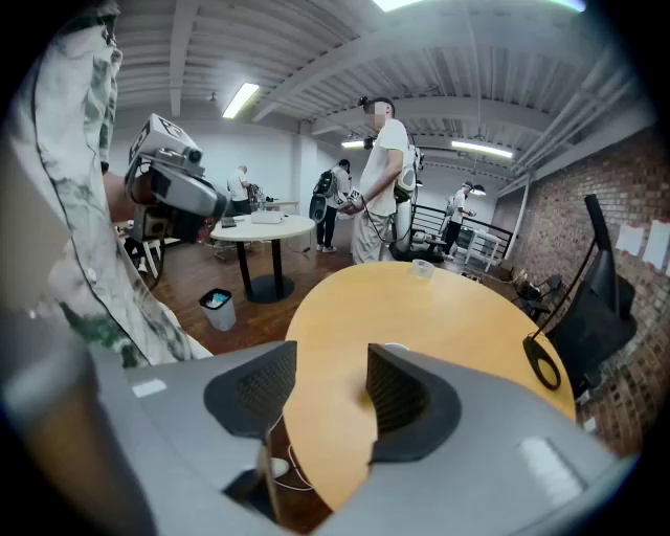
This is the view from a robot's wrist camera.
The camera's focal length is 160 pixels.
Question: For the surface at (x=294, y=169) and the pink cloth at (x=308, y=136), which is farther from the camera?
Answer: I don't see a pink cloth.

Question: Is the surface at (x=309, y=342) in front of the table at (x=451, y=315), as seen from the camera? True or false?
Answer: true

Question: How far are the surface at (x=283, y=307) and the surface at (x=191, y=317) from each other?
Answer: 0.88 m

